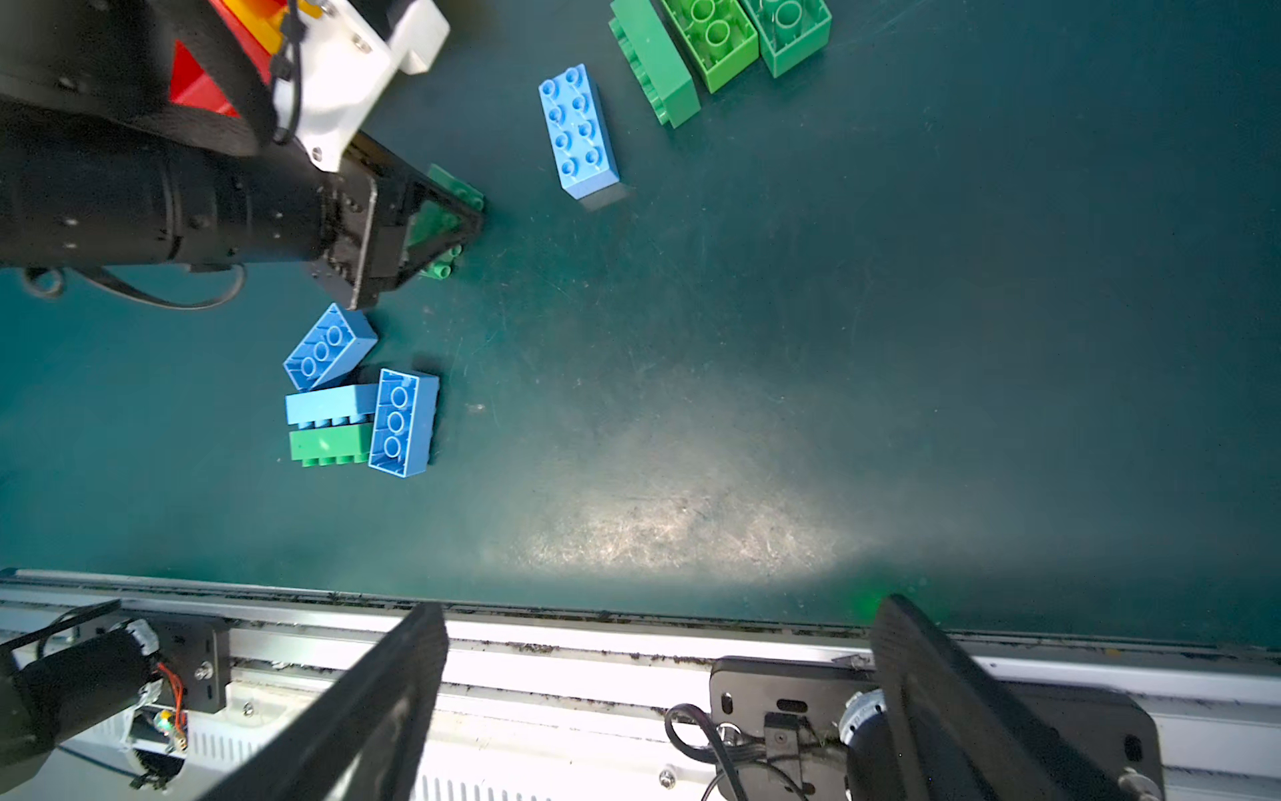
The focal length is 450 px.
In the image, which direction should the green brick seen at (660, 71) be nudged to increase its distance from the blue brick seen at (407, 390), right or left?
Right.
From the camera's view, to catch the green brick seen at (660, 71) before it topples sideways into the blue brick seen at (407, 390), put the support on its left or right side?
Left.
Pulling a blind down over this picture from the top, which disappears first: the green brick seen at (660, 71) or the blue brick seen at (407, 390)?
The green brick.
